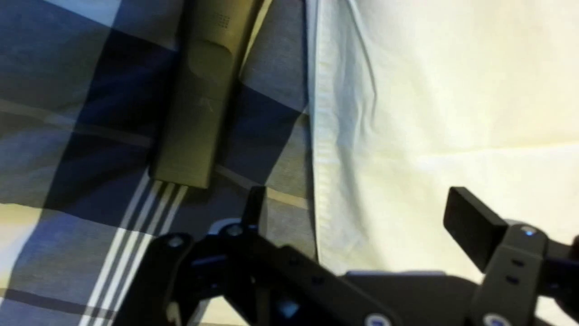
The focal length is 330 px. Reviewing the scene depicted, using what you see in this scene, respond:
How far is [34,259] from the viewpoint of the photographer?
265 millimetres

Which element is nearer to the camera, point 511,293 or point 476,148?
point 511,293

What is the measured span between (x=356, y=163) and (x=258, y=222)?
0.494 feet

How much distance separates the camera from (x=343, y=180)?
0.897ft

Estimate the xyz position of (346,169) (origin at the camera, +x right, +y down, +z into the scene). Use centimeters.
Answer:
(4.4, 0.4, 26.7)

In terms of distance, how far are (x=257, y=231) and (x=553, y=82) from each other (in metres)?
0.249

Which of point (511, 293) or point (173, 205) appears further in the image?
point (173, 205)

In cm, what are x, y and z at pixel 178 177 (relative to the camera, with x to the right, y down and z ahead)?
(-9.0, 1.1, 26.5)

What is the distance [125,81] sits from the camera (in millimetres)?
238

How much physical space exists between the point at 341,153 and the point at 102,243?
0.210 m

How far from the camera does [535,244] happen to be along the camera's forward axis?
107 mm

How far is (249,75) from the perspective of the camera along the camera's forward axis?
0.254m

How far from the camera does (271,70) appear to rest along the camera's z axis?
254 mm

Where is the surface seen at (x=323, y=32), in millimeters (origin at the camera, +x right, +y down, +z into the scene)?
(22, -92, 233)

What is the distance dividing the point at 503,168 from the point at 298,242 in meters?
0.184

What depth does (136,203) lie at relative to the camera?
27.2 centimetres

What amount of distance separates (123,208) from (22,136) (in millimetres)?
84

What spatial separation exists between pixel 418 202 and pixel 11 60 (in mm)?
301

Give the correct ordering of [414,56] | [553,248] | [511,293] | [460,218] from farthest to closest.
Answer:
1. [414,56]
2. [460,218]
3. [553,248]
4. [511,293]

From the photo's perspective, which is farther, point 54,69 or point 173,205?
point 173,205

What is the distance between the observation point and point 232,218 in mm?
293

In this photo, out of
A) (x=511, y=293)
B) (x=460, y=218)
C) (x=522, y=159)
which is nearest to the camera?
(x=511, y=293)

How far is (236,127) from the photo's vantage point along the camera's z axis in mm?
267
